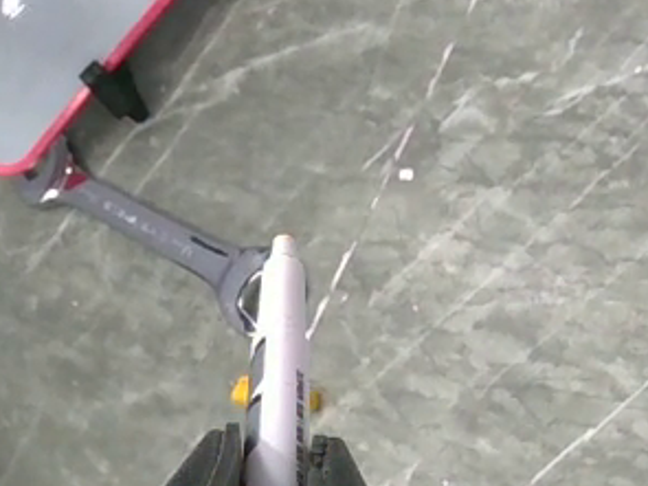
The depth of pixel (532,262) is 0.387 m.
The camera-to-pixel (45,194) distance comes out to 0.548 m.
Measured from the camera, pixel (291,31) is 0.485 m away.
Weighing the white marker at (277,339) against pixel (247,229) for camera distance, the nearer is the white marker at (277,339).
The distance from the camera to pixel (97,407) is 0.501 m.
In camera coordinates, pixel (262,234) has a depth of 0.466 m.
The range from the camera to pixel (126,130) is 0.534 m.
